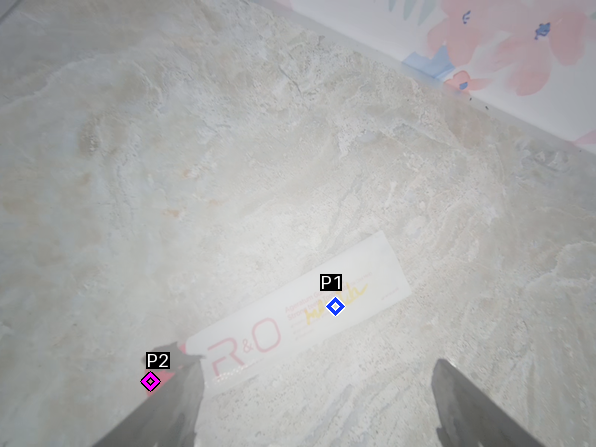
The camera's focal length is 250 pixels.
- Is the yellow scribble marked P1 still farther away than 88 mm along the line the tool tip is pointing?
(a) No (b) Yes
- a
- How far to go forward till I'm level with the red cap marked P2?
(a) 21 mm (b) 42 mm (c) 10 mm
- c
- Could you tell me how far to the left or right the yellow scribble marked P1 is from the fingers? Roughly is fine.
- right by 9 mm
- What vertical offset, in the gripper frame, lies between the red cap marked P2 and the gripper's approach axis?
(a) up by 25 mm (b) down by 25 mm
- b
